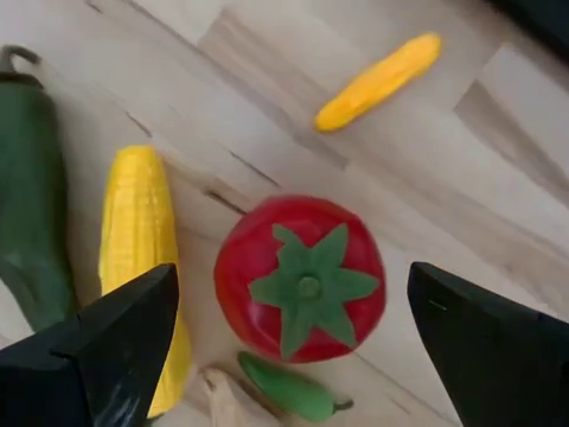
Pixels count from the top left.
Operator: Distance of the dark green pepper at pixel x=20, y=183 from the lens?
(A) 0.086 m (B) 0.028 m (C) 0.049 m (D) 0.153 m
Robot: (D)
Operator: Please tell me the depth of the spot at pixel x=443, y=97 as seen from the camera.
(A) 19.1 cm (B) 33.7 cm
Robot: (A)
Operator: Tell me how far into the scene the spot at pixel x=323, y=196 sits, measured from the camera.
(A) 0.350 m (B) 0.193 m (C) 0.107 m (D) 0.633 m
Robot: (B)
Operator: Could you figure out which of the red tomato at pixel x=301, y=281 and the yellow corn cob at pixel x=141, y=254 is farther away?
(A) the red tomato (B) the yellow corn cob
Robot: (B)
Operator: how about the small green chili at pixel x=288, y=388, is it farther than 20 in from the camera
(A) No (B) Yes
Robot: (A)
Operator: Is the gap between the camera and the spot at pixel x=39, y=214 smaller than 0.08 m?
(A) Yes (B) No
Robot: (B)
